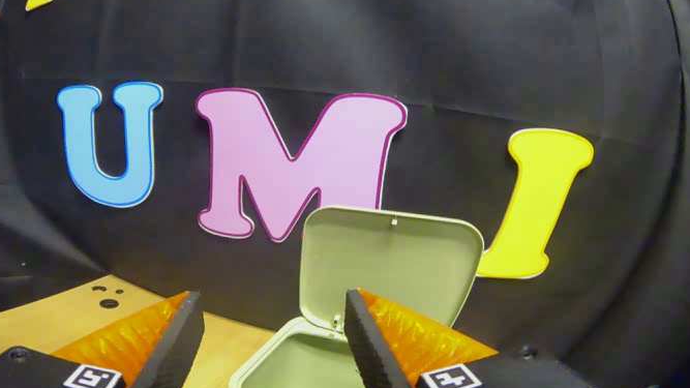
Which is the more faraway one, the surface at (52, 105) or the surface at (303, 366)?
It would be the surface at (52, 105).

In this picture, how far from the camera is the surface at (84, 306)?
The camera is 63.6 centimeters from the surface at (84, 306).

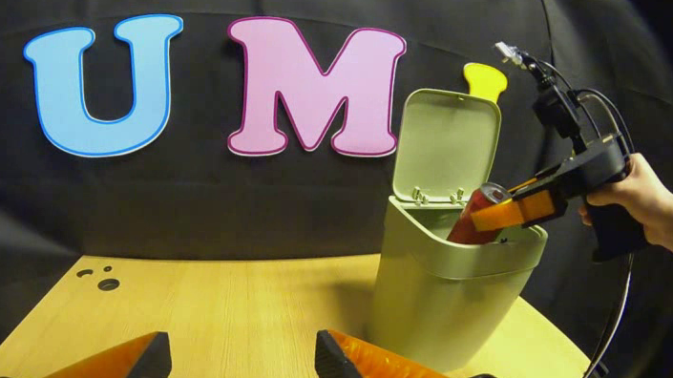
Which is the more faraway one, the surface at (297, 25) or the surface at (209, 247)?
It would be the surface at (209, 247).

In this picture, how far from the camera is the surface at (324, 178)?
The camera is 62.8 centimeters from the surface at (324, 178).

